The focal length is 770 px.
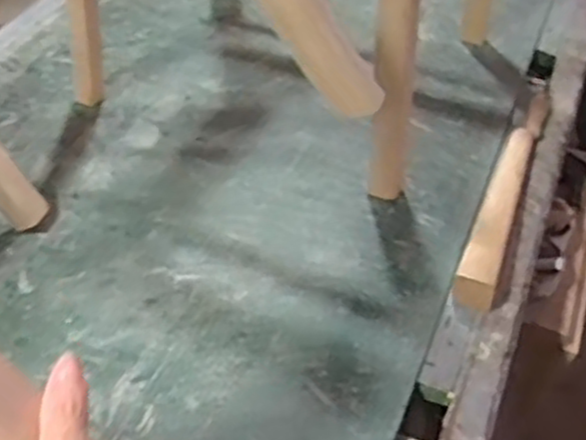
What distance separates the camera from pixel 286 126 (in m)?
1.121

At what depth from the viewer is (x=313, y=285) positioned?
90.4 cm

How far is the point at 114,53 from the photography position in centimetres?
129.6

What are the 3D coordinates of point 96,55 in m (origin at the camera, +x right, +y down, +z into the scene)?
(-0.291, -0.243, 1.125)

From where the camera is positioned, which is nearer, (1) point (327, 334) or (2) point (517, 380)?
(1) point (327, 334)

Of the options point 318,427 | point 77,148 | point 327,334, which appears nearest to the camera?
point 318,427

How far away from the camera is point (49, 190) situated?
1.022 meters

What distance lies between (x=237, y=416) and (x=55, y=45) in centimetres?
78.8

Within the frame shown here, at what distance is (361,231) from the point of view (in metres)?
0.971

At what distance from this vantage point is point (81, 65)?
3.775 ft

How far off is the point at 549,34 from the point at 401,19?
0.592 meters

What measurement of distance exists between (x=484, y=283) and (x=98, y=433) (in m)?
0.439

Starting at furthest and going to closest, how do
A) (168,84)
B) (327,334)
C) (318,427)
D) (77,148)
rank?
(168,84) → (77,148) → (327,334) → (318,427)

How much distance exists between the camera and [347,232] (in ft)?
3.191

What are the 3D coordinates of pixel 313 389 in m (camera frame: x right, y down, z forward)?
(0.021, 0.174, 0.793)

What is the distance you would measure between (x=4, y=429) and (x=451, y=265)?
678 mm

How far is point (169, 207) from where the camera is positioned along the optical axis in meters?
1.005

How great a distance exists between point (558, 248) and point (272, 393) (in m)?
0.518

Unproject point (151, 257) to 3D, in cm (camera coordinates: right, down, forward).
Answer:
(-17.4, 4.6, 93.6)

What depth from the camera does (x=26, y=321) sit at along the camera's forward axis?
2.792ft

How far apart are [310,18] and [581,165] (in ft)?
2.615

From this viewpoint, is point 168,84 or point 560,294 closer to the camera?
point 560,294

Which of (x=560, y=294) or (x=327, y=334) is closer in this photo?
(x=327, y=334)
